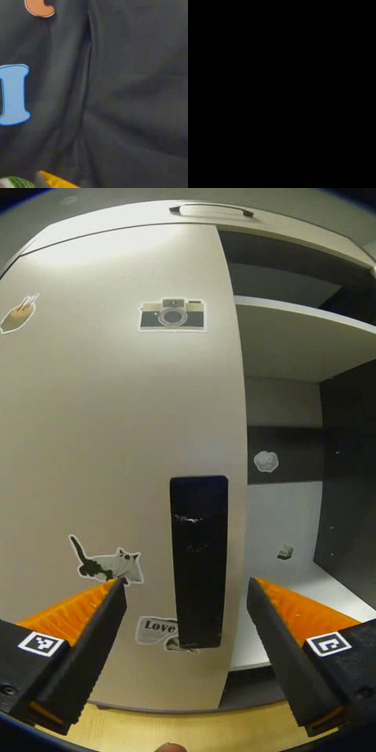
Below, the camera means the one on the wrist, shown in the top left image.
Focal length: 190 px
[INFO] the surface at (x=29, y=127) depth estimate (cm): 80.1
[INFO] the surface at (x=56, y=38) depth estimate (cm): 82.6
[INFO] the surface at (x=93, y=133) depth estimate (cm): 91.3
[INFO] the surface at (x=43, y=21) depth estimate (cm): 78.6
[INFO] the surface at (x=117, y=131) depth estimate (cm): 84.2
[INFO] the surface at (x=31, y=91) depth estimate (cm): 78.8
